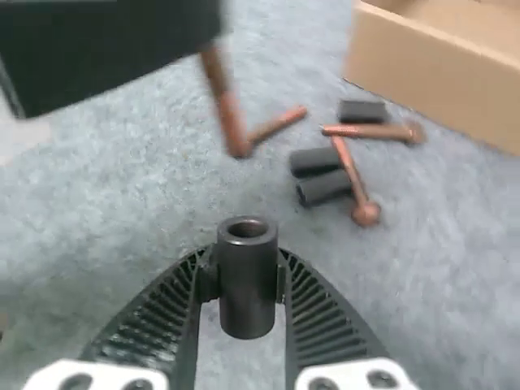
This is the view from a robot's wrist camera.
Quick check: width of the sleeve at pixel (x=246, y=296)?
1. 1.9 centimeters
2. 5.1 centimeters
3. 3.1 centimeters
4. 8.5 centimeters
1

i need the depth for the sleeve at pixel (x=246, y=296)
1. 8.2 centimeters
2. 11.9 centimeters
2

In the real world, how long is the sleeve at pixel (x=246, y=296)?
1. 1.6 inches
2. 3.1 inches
1

